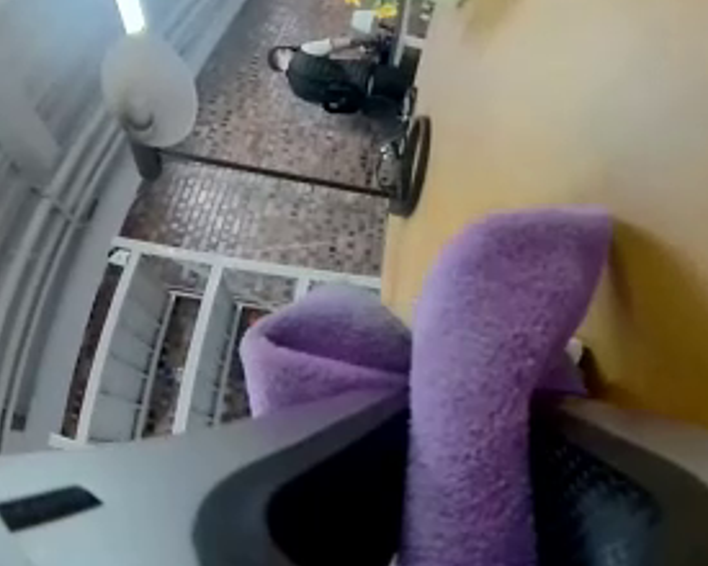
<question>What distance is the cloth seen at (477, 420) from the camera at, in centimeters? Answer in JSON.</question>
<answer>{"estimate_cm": 8.8}</answer>
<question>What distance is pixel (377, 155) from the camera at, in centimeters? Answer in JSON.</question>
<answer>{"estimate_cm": 304.5}</answer>
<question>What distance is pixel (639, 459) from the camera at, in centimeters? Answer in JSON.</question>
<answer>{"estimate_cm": 6.1}</answer>
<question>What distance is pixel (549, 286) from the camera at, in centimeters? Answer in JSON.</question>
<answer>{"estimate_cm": 9.5}</answer>
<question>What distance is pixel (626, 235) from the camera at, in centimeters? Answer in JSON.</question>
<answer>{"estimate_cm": 10.7}</answer>
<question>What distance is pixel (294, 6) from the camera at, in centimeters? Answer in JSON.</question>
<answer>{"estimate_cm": 359.5}</answer>
